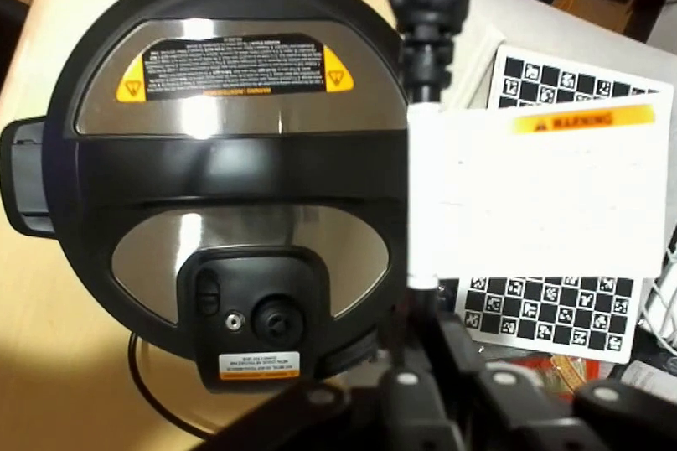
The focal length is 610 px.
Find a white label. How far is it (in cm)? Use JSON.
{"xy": [256, 365], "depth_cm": 39.7}
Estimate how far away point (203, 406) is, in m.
0.68
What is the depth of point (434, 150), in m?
0.15
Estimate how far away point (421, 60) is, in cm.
14.7
